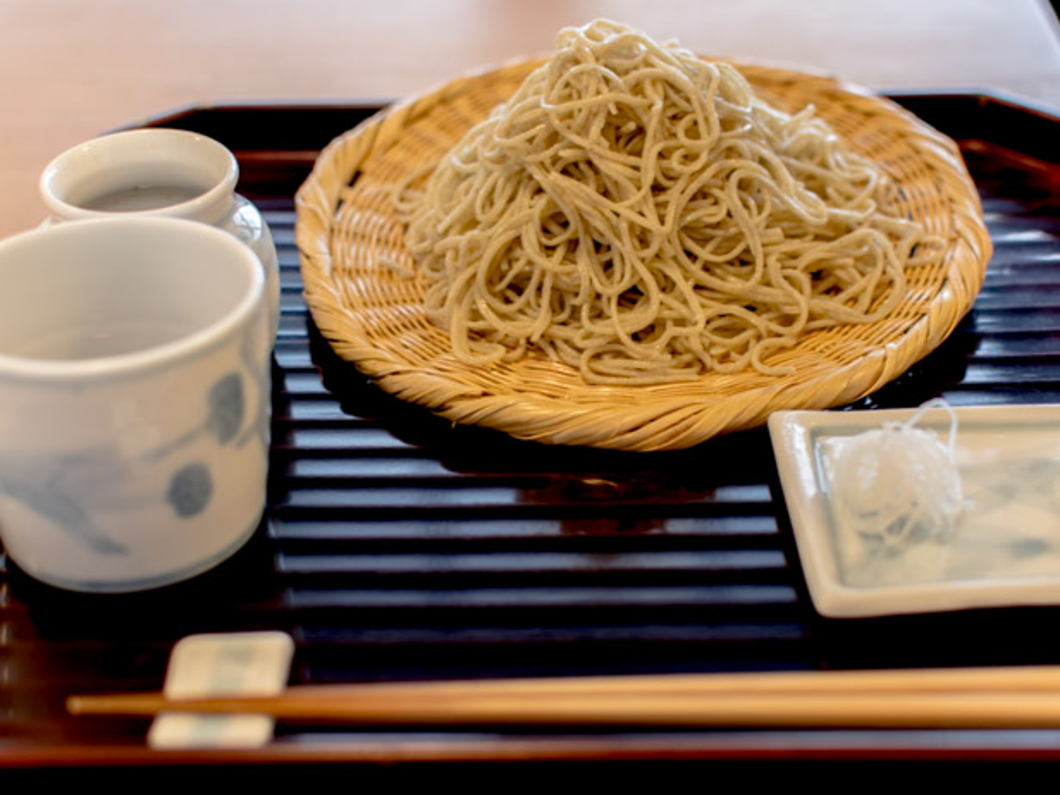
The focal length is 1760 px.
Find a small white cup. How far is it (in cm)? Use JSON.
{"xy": [159, 188], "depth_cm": 49.4}
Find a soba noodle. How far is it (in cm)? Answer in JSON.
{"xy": [651, 222], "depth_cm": 51.7}
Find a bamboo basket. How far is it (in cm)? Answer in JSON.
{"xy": [554, 389], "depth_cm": 49.9}
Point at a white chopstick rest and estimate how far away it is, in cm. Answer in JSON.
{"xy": [222, 678], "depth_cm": 40.7}
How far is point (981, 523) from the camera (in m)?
0.446
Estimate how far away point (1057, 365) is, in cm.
51.6
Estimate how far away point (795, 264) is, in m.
0.535
